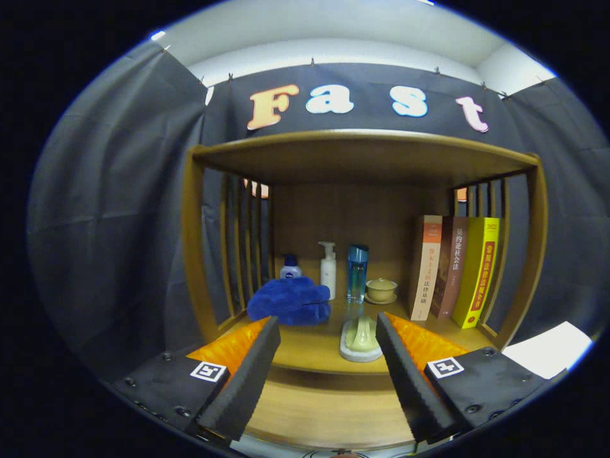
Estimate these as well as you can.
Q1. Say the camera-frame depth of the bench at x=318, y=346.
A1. Around 337 millimeters.

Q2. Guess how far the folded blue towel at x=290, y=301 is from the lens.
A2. Around 428 millimeters.

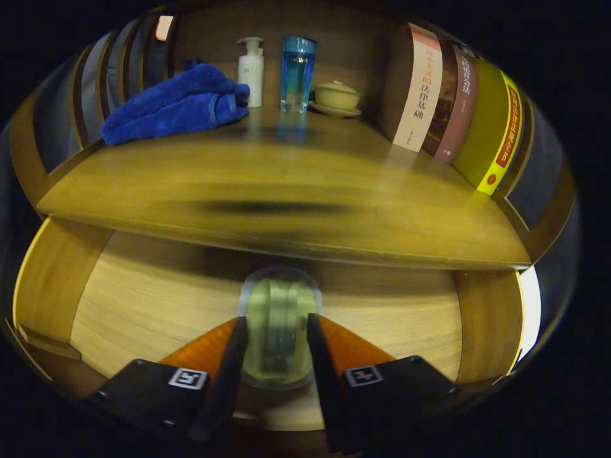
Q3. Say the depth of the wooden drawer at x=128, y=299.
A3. Around 135 millimeters.

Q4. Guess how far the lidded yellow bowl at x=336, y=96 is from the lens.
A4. Around 257 millimeters.

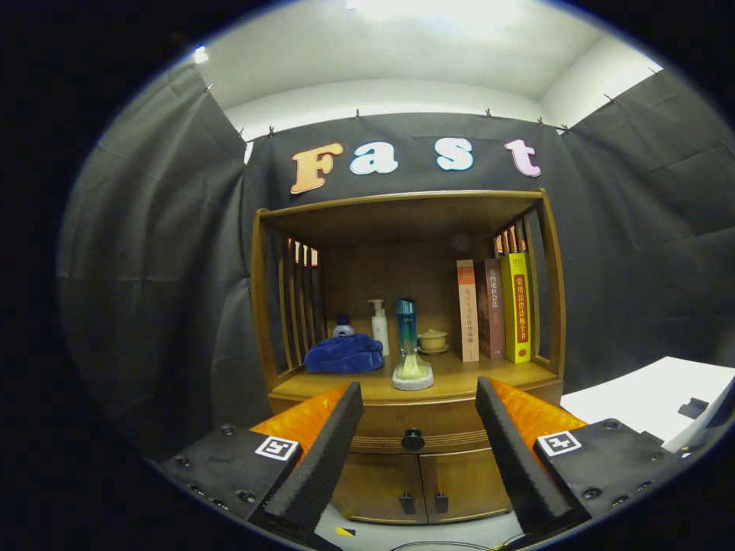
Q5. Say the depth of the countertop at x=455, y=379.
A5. Around 437 millimeters.

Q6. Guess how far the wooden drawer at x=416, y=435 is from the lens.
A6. Around 337 millimeters.

